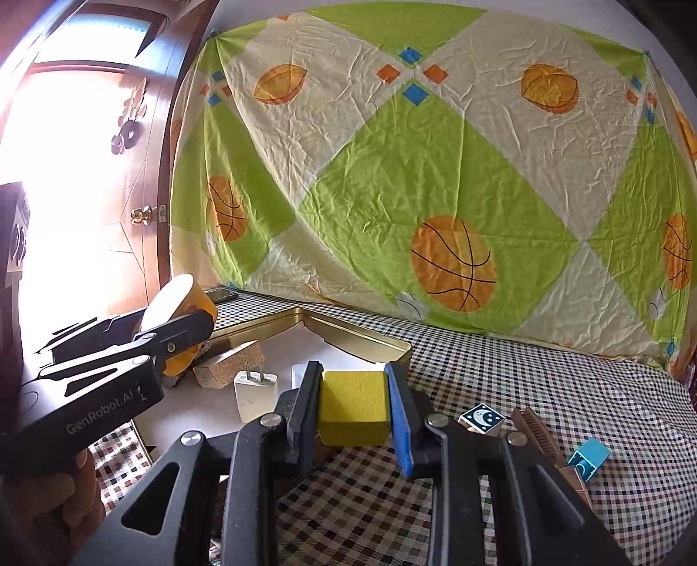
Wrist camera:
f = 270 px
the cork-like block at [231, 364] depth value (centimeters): 25.6
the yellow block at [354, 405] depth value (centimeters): 9.6
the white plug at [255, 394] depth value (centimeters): 20.7
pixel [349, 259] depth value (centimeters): 50.3
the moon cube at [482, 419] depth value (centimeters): 20.4
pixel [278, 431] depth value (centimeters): 7.1
